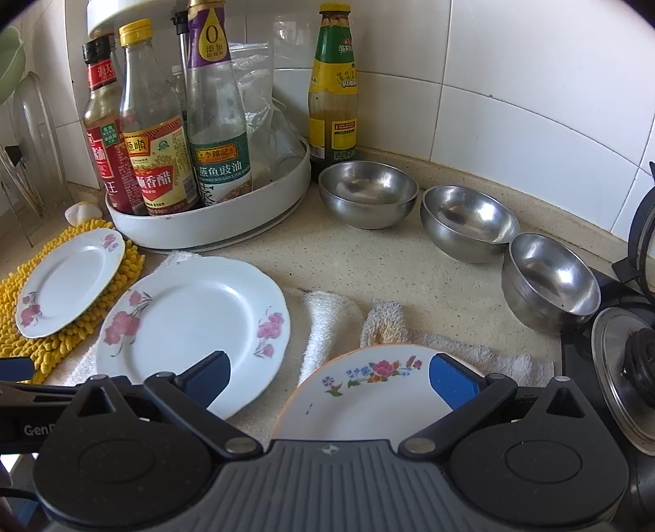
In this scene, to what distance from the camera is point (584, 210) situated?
0.32 m

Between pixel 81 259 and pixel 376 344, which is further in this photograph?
pixel 81 259

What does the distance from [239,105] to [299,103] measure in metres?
0.22

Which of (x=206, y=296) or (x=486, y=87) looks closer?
(x=206, y=296)

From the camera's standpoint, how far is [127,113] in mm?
197

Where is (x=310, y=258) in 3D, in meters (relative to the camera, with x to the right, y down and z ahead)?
(-0.019, -0.025, 0.312)

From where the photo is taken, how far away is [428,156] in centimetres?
40.5

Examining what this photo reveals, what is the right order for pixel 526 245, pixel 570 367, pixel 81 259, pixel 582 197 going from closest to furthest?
pixel 570 367, pixel 526 245, pixel 81 259, pixel 582 197

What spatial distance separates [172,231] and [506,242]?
33.3cm

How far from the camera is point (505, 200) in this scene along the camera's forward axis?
0.38 metres

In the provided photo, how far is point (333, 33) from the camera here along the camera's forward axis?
27.7cm

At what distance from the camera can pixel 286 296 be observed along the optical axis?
0.867 feet

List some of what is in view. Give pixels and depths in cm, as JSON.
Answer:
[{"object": "orange-rimmed plate", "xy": [369, 401], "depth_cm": 18.8}]

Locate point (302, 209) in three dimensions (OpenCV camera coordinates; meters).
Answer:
(-0.033, -0.093, 0.377)

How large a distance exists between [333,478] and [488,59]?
0.44 metres

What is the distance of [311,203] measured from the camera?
38.8 centimetres

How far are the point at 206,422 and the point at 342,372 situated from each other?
14.1 cm

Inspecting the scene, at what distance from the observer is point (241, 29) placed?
1.198 feet
